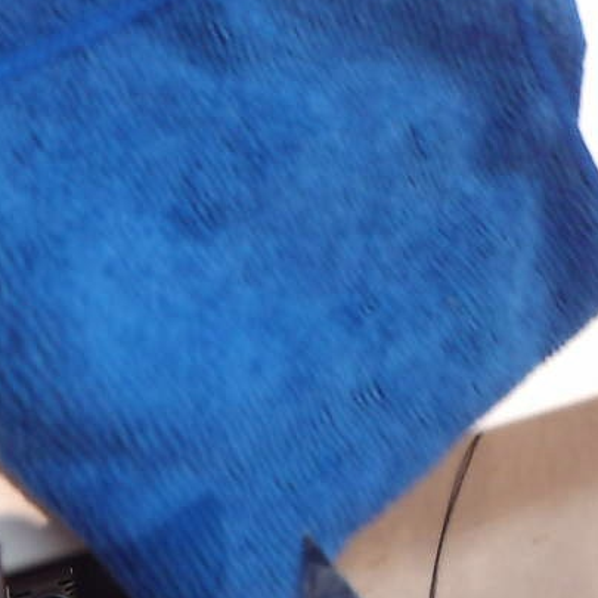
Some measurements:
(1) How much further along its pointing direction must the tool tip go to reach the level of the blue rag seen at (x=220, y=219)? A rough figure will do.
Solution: 6 cm.
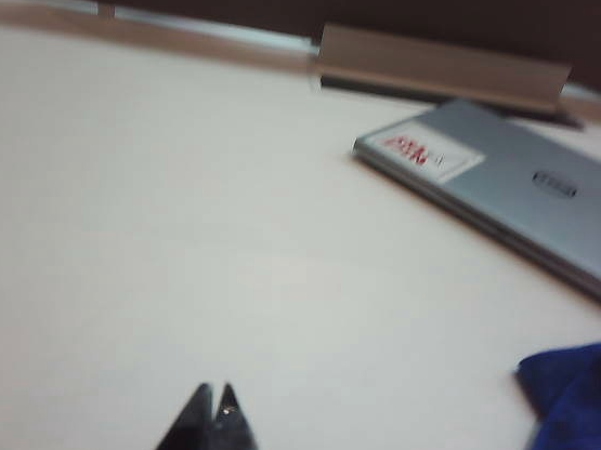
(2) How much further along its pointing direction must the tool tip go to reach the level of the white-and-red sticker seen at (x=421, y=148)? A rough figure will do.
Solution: 40 cm.
